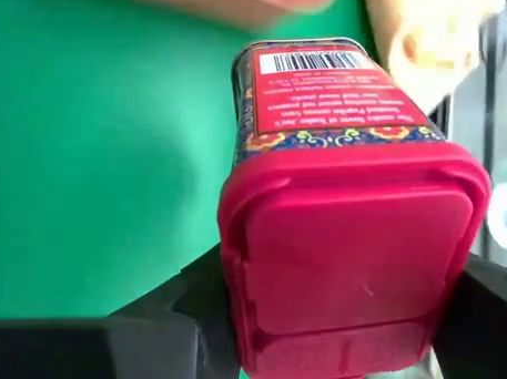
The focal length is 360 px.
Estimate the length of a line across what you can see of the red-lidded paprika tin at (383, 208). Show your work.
Real span ≈ 4.5 cm
Endpoints: (219, 208), (485, 208)
Span in pixels = 485 − 219 = 266 px
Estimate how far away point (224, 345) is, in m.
0.076
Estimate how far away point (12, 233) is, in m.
0.224
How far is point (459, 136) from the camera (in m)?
1.701
